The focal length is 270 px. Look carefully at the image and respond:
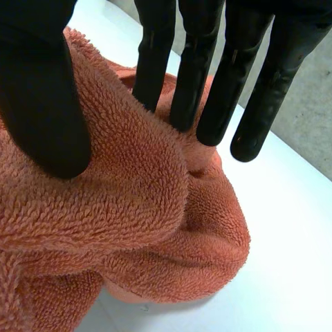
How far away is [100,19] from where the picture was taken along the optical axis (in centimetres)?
61.9

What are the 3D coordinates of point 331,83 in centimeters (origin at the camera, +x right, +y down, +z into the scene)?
(31.7, -15.9, 52.8)

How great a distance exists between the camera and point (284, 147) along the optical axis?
1.832ft

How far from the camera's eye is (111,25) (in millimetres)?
624

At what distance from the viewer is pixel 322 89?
0.54m

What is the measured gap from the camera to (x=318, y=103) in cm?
54.6

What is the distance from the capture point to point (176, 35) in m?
0.72

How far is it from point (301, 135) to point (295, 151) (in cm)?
3.5

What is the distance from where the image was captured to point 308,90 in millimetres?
553

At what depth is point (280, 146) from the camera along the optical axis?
1.792 feet

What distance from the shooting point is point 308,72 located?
54.8cm

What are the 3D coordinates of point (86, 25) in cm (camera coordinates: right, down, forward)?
(-15.8, -27.7, 52.9)

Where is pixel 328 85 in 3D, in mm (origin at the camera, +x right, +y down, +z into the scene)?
(313, -156, 531)
